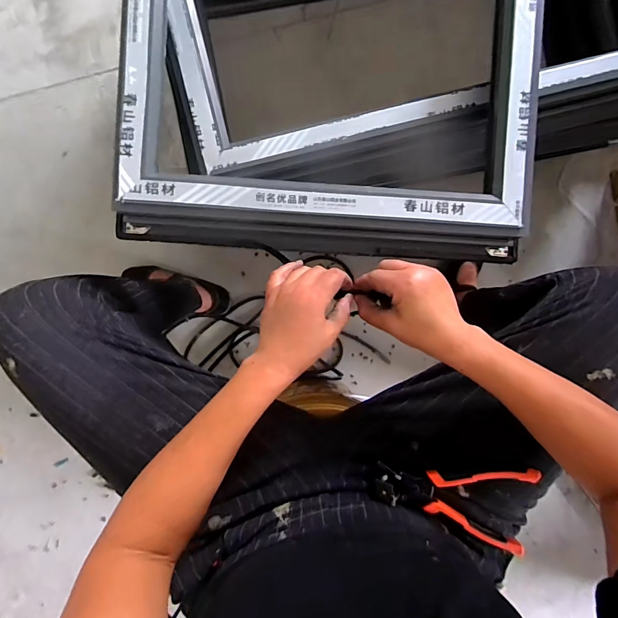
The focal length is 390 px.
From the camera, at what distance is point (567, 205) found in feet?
3.086

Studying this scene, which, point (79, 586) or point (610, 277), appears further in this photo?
point (610, 277)

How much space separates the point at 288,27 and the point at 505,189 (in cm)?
75.0

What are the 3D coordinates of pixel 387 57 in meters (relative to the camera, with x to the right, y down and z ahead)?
(0.195, -0.626, 0.966)

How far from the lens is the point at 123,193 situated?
0.457 m

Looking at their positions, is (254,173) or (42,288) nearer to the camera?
(42,288)

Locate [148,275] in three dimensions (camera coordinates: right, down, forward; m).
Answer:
(-0.364, -0.075, 0.880)

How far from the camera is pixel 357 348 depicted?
93.4cm

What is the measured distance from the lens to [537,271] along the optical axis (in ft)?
3.133

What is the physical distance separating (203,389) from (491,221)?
1.307 ft

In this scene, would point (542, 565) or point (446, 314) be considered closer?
point (446, 314)

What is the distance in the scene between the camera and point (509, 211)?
0.465 m

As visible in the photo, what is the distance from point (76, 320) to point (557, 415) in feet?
1.662

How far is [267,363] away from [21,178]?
2.988 ft

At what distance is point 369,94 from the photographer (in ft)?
3.284

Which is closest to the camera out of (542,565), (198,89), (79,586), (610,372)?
(79,586)

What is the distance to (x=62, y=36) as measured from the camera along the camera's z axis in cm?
91.7

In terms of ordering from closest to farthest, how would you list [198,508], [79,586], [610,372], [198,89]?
[79,586] → [198,508] → [610,372] → [198,89]

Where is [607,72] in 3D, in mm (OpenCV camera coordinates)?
(420, -332, 546)

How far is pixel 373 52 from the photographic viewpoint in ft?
3.166

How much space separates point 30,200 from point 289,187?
2.591 ft

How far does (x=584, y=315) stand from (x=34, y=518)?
1195mm

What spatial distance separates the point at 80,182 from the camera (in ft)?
3.075
